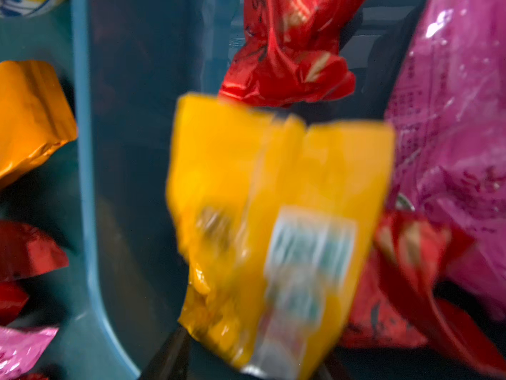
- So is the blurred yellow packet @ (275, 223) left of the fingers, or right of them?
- right
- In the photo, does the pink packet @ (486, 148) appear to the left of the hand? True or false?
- false
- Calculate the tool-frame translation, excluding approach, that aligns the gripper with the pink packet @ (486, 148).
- right by 7.4 cm, then up by 7.2 cm
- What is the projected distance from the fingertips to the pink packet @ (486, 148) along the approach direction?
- 0.8 cm
